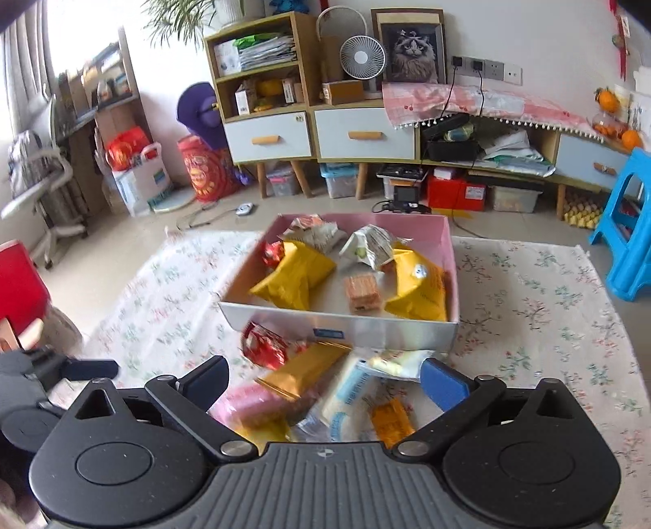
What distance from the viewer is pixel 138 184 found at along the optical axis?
4.490 feet

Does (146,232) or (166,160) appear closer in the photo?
(146,232)

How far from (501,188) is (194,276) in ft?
3.588

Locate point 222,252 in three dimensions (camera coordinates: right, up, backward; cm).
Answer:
(-17.3, 5.9, -48.0)

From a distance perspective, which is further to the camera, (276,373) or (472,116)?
(472,116)

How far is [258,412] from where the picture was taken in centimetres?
22.5

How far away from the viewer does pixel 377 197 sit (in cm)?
120.2

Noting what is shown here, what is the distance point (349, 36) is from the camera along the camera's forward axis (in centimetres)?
88.4

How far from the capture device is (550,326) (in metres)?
0.285

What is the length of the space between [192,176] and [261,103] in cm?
52.7

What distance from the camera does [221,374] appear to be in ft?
0.376

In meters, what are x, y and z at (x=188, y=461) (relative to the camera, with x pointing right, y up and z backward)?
(-0.027, -0.035, -0.049)

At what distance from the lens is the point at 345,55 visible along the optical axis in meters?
0.891

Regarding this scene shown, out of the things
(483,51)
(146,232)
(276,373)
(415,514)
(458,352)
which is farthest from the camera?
(146,232)

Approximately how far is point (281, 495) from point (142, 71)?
2024 mm

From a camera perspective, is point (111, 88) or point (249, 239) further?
point (111, 88)

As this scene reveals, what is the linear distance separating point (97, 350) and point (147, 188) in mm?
1428

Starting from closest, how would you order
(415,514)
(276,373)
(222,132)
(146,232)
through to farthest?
(415,514), (276,373), (222,132), (146,232)

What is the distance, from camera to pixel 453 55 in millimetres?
865

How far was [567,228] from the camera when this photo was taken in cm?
92.0

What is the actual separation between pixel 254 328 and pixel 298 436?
131 mm

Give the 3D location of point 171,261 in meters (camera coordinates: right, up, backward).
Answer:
(-0.276, 0.047, -0.485)

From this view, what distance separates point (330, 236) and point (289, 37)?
36.23 inches
